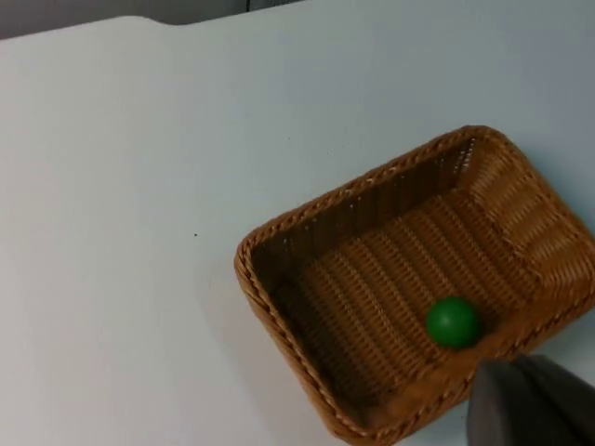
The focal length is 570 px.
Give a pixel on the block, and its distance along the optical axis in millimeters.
No block in view, so I can't say.
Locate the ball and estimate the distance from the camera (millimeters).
(x=453, y=321), 471 millimeters
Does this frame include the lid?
No
